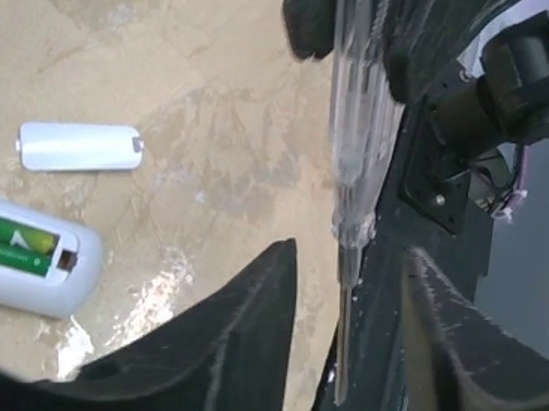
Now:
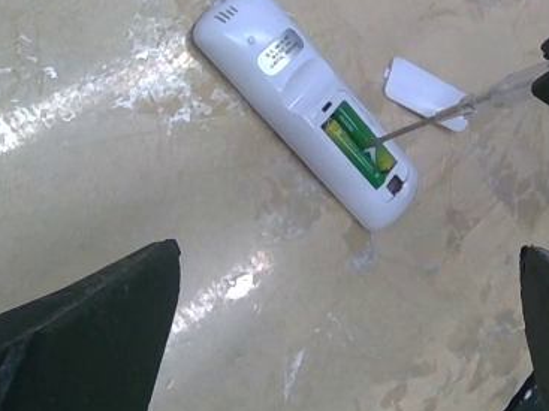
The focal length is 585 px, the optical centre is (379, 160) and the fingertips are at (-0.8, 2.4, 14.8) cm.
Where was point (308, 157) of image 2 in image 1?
out of view
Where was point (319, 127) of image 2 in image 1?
out of view
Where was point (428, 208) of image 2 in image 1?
[136, 258]
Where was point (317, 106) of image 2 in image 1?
out of view
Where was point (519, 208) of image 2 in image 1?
[247, 207]
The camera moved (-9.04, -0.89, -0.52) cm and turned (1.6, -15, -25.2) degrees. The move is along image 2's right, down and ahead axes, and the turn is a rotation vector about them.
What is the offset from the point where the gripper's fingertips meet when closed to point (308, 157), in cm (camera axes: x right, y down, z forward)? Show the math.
Same point in image 1: out of view, so can't triangulate
Depth ~ 29.1 cm
Right of the camera = (x - centre x) * depth / focal length = (308 - 379) * 29.1 / 585 = -3.5 cm
Down from the camera = (y - centre y) * depth / focal length = (157 - 160) * 29.1 / 585 = -0.1 cm
From the fingertips = (right, down, depth) - fingertips = (-3.5, -0.1, 29.1) - (-0.8, 2.4, 14.8) = (-2.7, -2.5, 14.3) cm
Would the fingertips close on that exact spot? no
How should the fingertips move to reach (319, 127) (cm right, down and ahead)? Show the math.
Same point in image 1: out of view, so can't triangulate
Depth ~ 28.7 cm
Right of the camera = (x - centre x) * depth / focal length = (319 - 379) * 28.7 / 585 = -2.9 cm
Down from the camera = (y - centre y) * depth / focal length = (127 - 160) * 28.7 / 585 = -1.6 cm
From the fingertips = (right, down, depth) - fingertips = (-2.9, -1.6, 28.7) - (-0.8, 2.4, 14.8) = (-2.1, -4.0, 13.9) cm
Would the fingertips close on that exact spot? no
